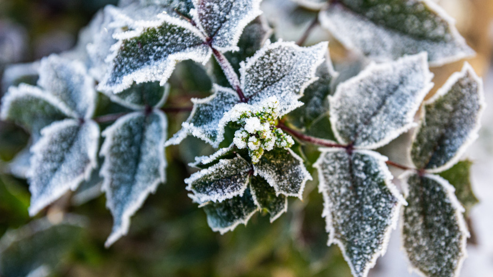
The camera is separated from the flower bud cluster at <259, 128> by eighteen centimetres.
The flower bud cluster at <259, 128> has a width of two centimetres.
